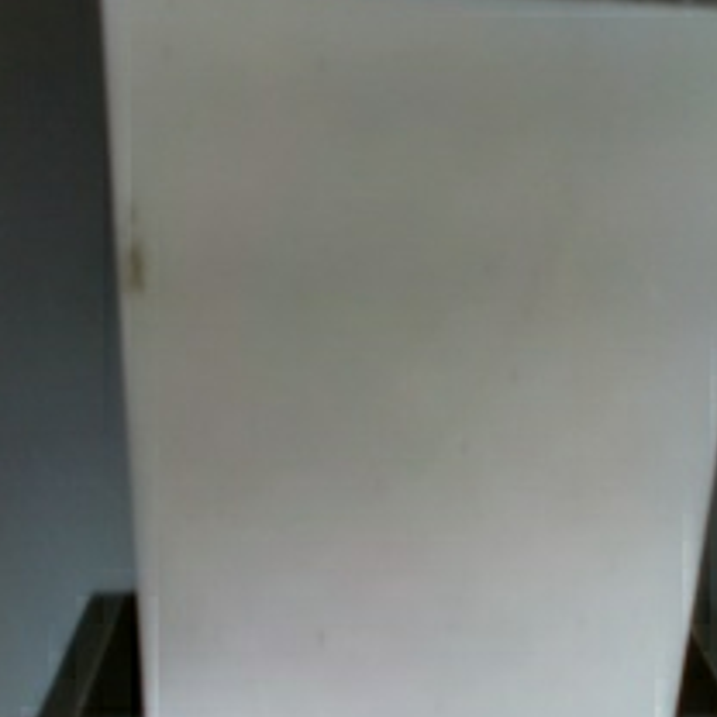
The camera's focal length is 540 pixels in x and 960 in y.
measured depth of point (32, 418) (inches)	4.9
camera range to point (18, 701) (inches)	5.5
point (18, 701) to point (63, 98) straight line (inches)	3.5
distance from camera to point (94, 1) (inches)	4.2
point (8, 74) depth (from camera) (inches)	4.3
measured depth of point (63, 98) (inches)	4.3
